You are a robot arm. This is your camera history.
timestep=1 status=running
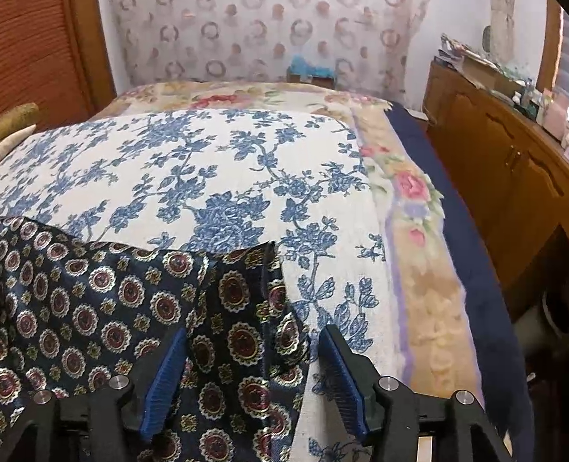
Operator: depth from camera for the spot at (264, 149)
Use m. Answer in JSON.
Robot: {"answer_m": 0.241}
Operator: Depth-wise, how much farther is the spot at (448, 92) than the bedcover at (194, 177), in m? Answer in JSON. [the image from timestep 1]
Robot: {"answer_m": 1.195}
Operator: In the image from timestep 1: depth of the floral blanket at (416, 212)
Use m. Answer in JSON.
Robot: {"answer_m": 0.620}
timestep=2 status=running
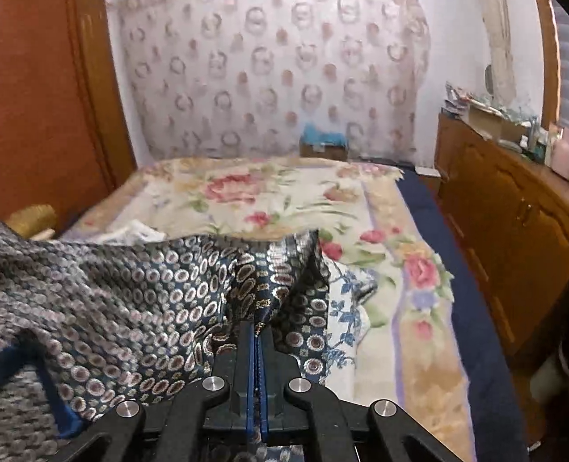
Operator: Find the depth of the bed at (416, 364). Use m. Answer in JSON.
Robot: {"answer_m": 0.462}
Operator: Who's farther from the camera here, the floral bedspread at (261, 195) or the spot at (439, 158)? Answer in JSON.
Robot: {"answer": "spot at (439, 158)"}
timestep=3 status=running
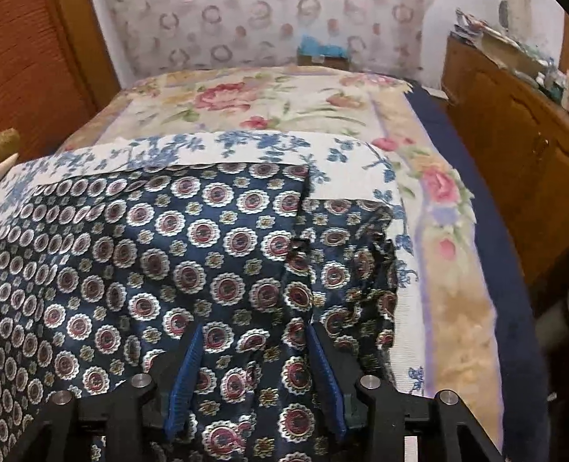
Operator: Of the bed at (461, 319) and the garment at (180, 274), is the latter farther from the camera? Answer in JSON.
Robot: {"answer": false}
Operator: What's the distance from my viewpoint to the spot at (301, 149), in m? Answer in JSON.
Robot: {"answer_m": 0.226}
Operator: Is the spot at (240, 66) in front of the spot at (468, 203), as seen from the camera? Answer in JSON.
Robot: {"answer": false}
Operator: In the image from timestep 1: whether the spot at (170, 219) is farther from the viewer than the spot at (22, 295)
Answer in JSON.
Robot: {"answer": true}
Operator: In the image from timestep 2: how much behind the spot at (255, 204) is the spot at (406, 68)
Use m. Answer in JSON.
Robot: {"answer_m": 0.502}
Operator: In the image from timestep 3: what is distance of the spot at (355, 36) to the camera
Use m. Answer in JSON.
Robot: {"answer_m": 1.457}
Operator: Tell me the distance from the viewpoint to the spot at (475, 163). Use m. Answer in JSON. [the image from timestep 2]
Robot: {"answer_m": 1.282}
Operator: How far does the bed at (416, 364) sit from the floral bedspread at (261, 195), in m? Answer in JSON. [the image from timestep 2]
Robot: {"answer_m": 0.842}
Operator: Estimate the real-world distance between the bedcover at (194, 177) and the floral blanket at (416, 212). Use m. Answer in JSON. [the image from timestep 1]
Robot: {"answer_m": 0.571}
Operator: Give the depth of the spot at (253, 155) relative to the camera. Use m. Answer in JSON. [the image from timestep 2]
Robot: {"answer_m": 2.101}
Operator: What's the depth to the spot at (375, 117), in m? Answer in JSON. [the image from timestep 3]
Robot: {"answer_m": 0.827}
